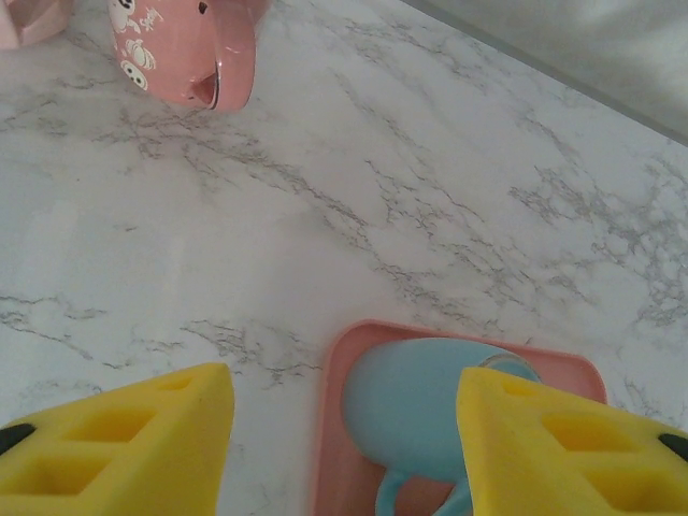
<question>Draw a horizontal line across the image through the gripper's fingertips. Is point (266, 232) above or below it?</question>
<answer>above</answer>
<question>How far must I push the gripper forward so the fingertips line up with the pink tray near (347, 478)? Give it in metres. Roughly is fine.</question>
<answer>0.09 metres</answer>
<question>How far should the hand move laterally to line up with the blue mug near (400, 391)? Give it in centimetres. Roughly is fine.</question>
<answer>right 3 centimetres</answer>
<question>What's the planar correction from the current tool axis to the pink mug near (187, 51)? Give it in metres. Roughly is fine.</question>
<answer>left 0.09 metres, up 0.06 metres</answer>
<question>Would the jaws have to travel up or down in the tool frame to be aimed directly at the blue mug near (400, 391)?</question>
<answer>down</answer>
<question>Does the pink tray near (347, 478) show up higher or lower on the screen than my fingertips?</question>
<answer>lower</answer>
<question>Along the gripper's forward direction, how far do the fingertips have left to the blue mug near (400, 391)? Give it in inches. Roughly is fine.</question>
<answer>4 inches</answer>
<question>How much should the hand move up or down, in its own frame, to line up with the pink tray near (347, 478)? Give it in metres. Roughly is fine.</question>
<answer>down 0.18 metres</answer>
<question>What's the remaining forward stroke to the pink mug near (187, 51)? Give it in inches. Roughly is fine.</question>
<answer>7 inches</answer>
